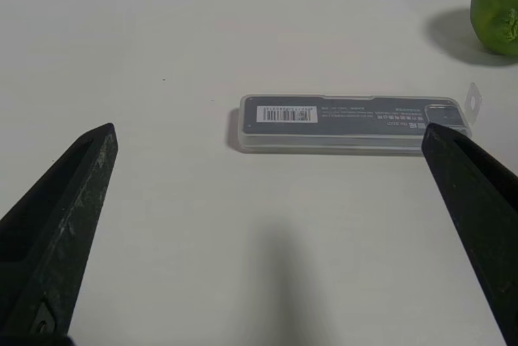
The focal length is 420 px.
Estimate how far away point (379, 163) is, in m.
0.228
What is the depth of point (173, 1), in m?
0.365
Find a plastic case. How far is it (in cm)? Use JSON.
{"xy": [289, 124], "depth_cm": 23.1}
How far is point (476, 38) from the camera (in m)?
0.304
